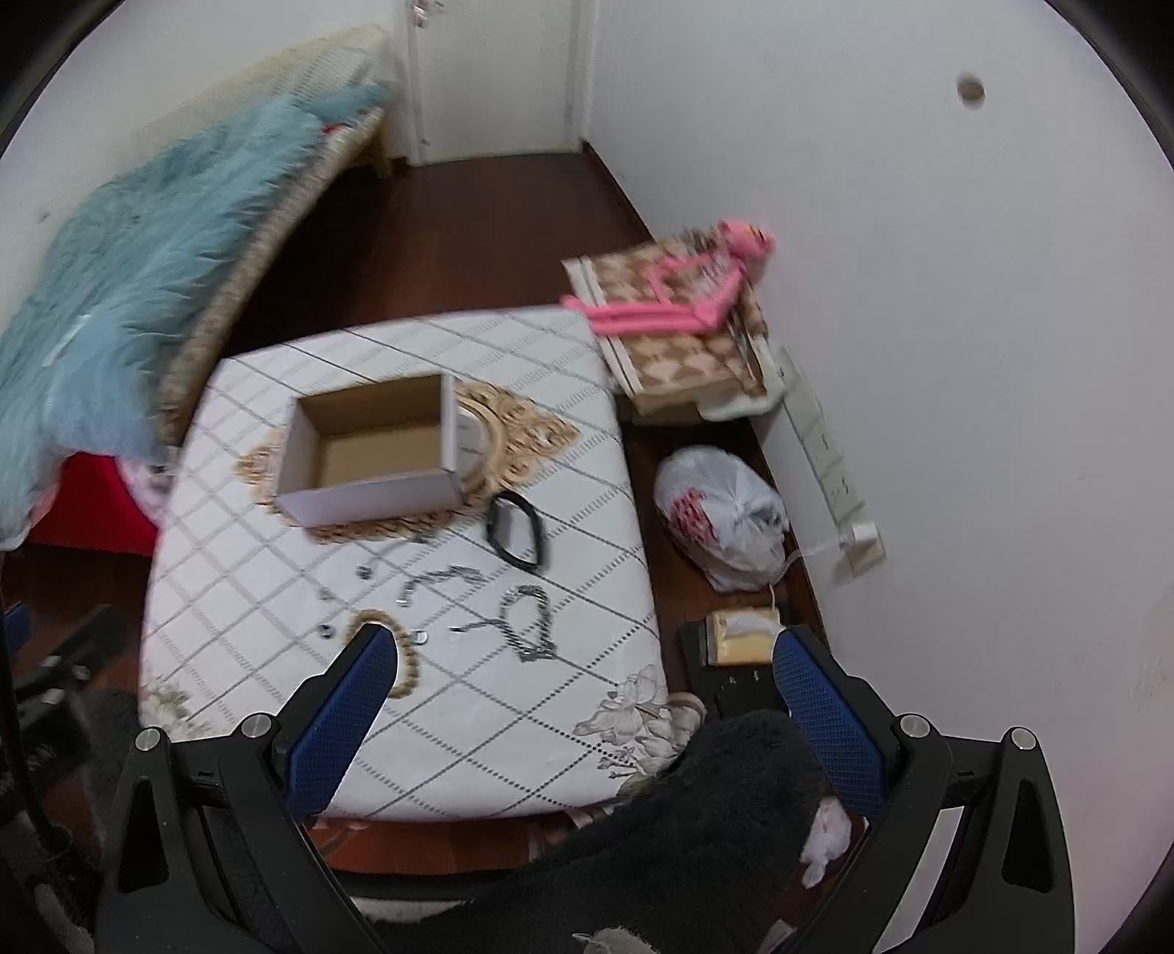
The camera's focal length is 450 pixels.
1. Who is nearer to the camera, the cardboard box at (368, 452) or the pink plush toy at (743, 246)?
Going with the cardboard box.
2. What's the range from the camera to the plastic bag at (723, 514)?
Somewhere near 73.6 cm.
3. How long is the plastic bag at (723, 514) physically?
It measures roughly 32.3 cm.
